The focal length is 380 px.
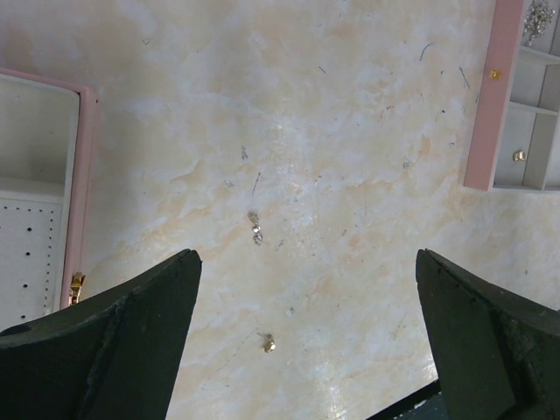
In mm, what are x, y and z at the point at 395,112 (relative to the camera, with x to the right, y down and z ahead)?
(103, -87, 330)

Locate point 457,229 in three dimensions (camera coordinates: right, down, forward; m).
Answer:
(0.189, 0.021, 0.389)

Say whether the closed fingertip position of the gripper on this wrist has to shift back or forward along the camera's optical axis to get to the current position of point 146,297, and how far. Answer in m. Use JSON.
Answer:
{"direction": "back", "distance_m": 0.044}

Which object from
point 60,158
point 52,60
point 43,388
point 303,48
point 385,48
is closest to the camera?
point 43,388

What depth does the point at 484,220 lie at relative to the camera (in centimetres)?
40.1

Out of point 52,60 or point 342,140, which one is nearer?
point 52,60

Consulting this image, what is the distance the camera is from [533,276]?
455mm

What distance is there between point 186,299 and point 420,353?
359mm

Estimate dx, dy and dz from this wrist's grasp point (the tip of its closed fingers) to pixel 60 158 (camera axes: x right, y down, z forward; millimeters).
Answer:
(-130, -47, 65)

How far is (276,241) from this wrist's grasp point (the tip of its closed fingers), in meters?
0.17

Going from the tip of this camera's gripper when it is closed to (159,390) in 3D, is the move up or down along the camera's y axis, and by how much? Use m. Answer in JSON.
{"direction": "down", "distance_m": 0.034}

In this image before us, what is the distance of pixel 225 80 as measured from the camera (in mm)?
274

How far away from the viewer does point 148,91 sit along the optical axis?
259 millimetres

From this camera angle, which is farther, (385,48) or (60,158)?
(385,48)

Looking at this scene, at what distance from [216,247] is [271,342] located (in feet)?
0.34

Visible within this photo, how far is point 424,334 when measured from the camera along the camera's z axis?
1.335 feet

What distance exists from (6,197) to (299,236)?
205mm

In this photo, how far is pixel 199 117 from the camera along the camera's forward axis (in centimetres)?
27.4

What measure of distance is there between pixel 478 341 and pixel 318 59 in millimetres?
255

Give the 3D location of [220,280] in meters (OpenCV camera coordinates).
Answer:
(-0.047, 0.057, 0.308)

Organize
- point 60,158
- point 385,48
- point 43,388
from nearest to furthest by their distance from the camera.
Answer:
point 43,388 < point 60,158 < point 385,48

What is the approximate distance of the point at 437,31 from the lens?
32.7cm

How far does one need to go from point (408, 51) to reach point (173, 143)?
21.3 centimetres

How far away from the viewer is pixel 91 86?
247 mm

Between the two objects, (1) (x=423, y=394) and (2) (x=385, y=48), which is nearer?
(2) (x=385, y=48)

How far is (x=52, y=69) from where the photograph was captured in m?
0.24

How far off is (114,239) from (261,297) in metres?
0.12
